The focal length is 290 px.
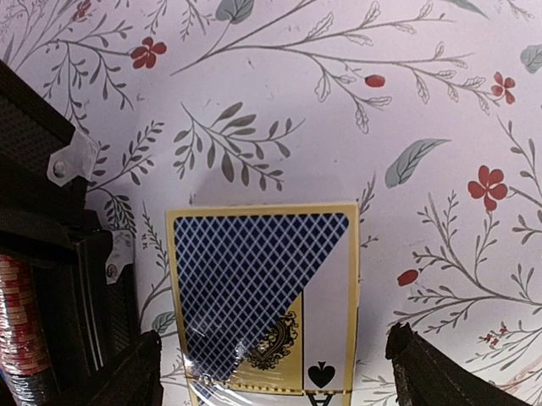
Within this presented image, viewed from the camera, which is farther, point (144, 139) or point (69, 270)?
point (144, 139)

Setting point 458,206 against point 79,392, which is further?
point 458,206

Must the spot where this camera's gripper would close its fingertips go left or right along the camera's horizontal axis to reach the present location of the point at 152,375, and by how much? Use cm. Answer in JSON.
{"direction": "left", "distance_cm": 4.3}

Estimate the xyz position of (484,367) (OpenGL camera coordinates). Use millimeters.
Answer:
(102, -80, -96)

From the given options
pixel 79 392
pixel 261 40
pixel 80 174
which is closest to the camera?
pixel 79 392

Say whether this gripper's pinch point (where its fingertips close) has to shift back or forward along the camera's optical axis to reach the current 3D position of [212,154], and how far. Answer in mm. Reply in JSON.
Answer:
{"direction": "forward", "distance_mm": 19}

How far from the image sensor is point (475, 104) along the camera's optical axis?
0.311 feet

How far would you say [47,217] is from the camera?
0.268ft

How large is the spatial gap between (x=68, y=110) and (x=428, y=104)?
0.175 metres

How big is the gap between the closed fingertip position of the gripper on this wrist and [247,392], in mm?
23

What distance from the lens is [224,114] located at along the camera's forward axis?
11.1 centimetres

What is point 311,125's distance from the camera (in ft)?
0.348

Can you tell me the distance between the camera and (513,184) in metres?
0.093

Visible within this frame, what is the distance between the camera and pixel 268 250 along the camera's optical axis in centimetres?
9.0

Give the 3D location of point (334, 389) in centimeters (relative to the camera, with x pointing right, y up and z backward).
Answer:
(2.2, -6.9, -8.8)

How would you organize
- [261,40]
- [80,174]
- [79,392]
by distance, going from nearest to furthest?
[79,392]
[80,174]
[261,40]

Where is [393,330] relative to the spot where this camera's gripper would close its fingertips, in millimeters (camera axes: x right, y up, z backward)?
(44, 4, -1)

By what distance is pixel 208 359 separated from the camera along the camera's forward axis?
0.095m

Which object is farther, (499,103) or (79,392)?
(499,103)

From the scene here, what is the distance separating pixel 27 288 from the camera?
0.340ft

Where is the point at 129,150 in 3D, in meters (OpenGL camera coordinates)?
(-0.065, 0.023, -0.119)

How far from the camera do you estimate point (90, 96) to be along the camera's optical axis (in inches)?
4.80

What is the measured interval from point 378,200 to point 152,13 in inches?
5.42

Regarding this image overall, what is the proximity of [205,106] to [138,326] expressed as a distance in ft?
0.342

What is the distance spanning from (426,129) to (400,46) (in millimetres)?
37

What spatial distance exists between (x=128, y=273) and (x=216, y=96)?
8.6 centimetres

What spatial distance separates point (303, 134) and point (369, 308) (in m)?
0.073
